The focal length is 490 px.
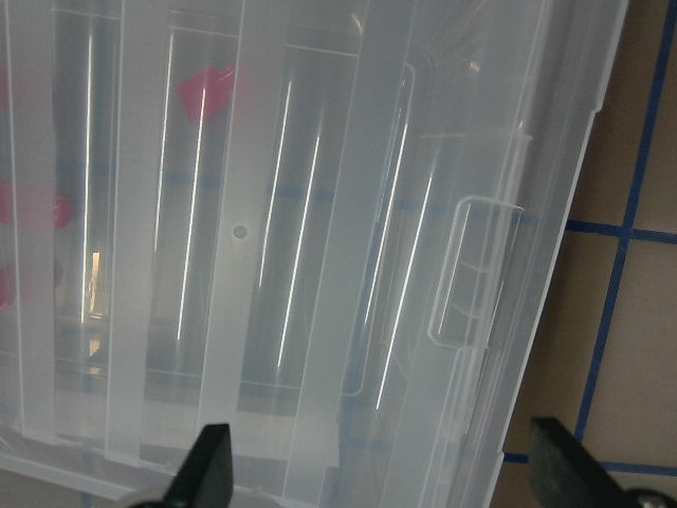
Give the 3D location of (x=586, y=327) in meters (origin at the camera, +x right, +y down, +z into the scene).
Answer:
(0.234, 0.075, 0.474)

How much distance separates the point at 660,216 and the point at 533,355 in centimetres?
17.6

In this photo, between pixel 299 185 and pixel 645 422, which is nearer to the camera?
pixel 299 185

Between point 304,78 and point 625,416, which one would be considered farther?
point 625,416

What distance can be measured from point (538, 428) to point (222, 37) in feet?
1.242

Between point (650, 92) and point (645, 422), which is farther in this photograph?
point (645, 422)

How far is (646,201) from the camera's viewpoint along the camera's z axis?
17.91 inches

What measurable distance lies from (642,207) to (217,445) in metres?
0.461

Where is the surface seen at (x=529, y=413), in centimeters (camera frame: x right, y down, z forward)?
(18.4, 16.2, 48.7)

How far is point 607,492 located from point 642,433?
47.7 cm

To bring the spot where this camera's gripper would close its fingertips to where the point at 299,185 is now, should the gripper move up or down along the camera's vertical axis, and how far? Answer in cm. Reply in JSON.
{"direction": "up", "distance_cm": 11.6}

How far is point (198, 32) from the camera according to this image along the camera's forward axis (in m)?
0.399

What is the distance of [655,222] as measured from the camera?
1.505 ft

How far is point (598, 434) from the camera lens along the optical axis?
1.621ft

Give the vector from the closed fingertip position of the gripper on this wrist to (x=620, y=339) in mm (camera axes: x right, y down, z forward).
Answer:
(259, 27, 318)

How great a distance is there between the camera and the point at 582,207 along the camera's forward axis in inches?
17.86

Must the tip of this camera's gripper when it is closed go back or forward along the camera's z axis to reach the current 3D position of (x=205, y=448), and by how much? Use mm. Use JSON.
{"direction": "back", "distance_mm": 32}

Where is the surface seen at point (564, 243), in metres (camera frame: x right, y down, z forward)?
(0.206, -0.006, 0.459)

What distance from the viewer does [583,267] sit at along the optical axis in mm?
463

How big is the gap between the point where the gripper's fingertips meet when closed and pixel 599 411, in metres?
0.423

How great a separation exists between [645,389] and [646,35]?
0.337 meters

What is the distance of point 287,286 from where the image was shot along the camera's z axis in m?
0.433

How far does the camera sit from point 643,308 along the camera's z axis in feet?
1.550

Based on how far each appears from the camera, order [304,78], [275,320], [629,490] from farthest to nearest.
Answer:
1. [629,490]
2. [275,320]
3. [304,78]

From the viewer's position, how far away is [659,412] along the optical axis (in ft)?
1.615

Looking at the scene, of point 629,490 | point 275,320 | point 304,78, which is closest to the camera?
point 304,78

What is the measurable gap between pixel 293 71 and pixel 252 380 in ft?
0.895
